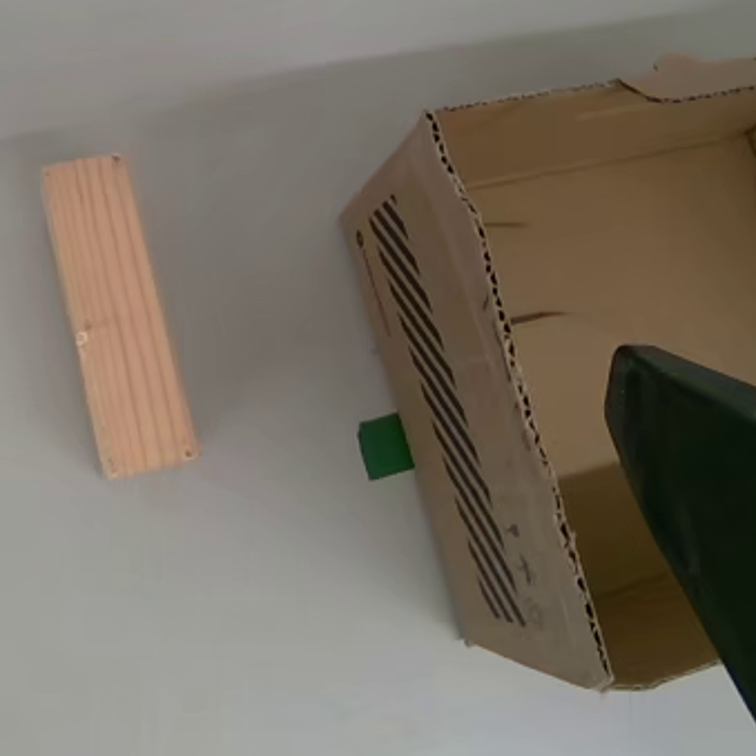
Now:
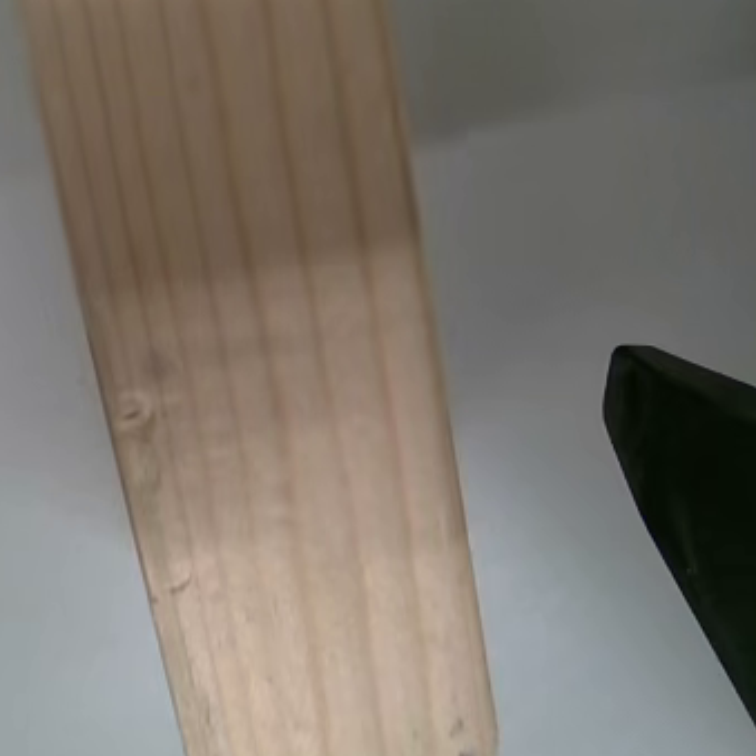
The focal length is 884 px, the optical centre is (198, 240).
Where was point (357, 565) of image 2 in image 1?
[146, 384]
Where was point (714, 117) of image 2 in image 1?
[314, 291]
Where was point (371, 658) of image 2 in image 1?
[153, 416]
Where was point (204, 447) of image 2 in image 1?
[100, 348]
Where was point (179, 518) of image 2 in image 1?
[94, 369]
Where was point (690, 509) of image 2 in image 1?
on the gripper
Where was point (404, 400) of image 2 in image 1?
[156, 334]
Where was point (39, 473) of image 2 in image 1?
[52, 436]
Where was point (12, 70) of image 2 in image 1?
[45, 282]
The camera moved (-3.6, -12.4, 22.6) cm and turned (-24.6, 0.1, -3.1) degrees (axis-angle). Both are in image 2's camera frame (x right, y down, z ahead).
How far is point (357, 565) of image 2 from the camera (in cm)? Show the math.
Match in image 1: (146, 384)
Lens distortion: small
Without the rotation = (146, 384) rotated by (24.6, -0.1, 3.1) degrees = (146, -6)
Disparity in y = -6 - 565 = -571 px
Pixels from centre = -6 - 240 = -246 px
Depth = (focal length × move down - pixels from centre × move ahead) / disparity = (884 × (-12.4) - (-246) × 22.6) / (-571) = (-10961.6 - (-5559.6)) / (-571) = -5402 / (-571) = 9.5 cm
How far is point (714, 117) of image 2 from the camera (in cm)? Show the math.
Match in image 1: (314, 291)
Lens distortion: small
Without the rotation = (314, 291) rotated by (24.6, -0.1, 3.1) degrees = (328, -97)
Disparity in x = 328 - 714 = -386 px
Pixels from centre = 328 - 198 = 130 px
Depth = (focal length × move right - pixels from centre × move ahead) / disparity = (884 × (-3.6) - 130 × 22.6) / (-386) = (-3182.4 - 2938) / (-386) = -6120.4 / (-386) = 15.9 cm
